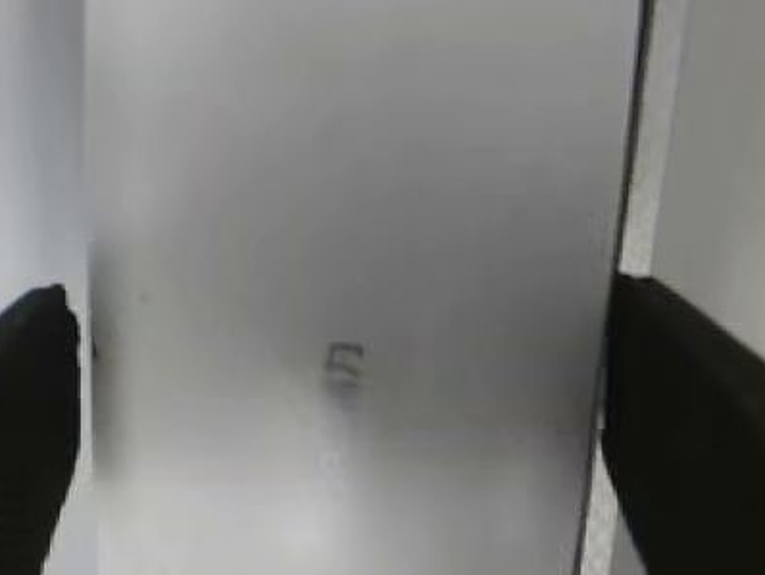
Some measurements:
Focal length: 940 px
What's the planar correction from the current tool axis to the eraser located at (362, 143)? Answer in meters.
0.003 m to the right, 0.030 m up.

